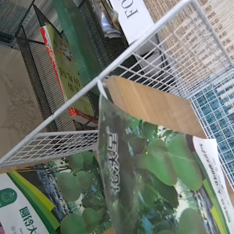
Question: how far pixel (28,231) from the seed bag seen at (165,195)
Answer: approx. 0.171 meters

Question: Is pixel (31,54) farther from the camera than the seed bag seen at (165,195), or is it the other way around?
Answer: pixel (31,54)

Question: Does pixel (143,233) lie farther from the camera than pixel (83,180)?
Answer: nope

Question: Distance, pixel (31,54) to pixel (143,233)?
Answer: approx. 0.671 meters

Question: What's the depth of pixel (69,152) in this frame?
Answer: approx. 0.331 meters

Question: Could you figure out which of pixel (202,178) and pixel (28,231) is farther away?
Answer: pixel (28,231)

Question: How far away does pixel (3,193) sit from the point where this was shot?
Answer: approx. 0.233 meters

Question: How far are pixel (69,152) and pixel (83,180) from each other?
Answer: approx. 0.044 meters

